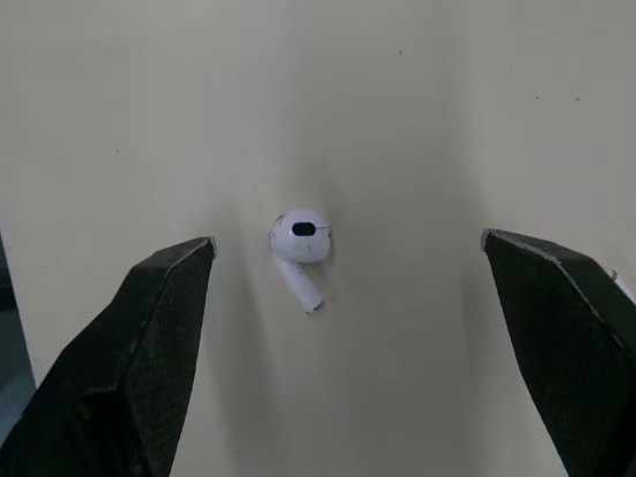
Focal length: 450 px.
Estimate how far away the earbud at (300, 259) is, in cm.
13.1
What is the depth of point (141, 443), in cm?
6.2
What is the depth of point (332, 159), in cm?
12.4
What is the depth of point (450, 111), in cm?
12.5
